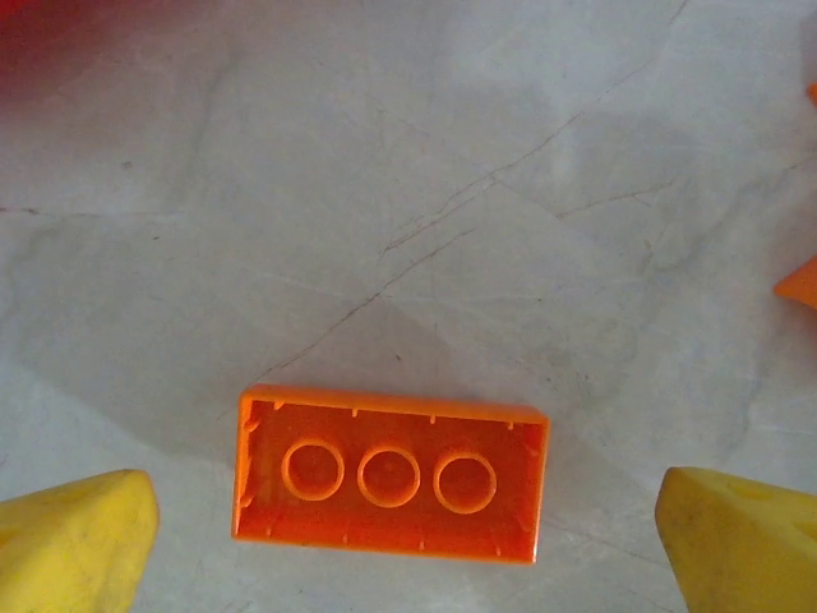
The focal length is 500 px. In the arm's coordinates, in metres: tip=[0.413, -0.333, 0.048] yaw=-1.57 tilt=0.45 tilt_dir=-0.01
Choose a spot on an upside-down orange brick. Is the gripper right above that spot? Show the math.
Upside-down orange brick: pixel (389, 476)
Where the gripper would land: (404, 474)
Error right in the picture ≈ -0.003 m
Error up in the picture ≈ -0.001 m
Picture right, in the arm's axes = (cos(yaw), sin(yaw)) = (cos(-1.57), sin(-1.57)) = (0.001, -1.000)
Picture up, in the arm's axes = (-sin(yaw), cos(yaw)) = (1.000, 0.001)
Move = error right × picture right + error up × picture up = -0.003 × (0.001, -1.000) + (-0.001) × (1.000, 0.001) = (-0.001, 0.003) m
Goal = tip + move = (0.413, -0.333) + (-0.001, 0.003) = (0.412, -0.330) m
Distance to move = √((-0.001)² + 0.003²) = 0.003 m
Lined up (within 0.02 m)? 0.003 < 0.02, so yes
